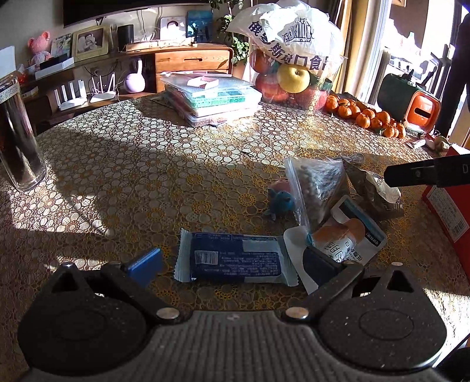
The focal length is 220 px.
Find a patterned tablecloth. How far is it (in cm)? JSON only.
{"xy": [132, 164], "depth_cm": 26.9}
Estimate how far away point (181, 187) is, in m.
0.246
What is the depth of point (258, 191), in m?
0.250
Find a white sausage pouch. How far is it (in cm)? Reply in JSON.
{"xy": [341, 244], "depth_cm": 18.2}
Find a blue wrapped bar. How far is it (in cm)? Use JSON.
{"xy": [235, 259], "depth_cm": 17.0}
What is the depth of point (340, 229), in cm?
19.7
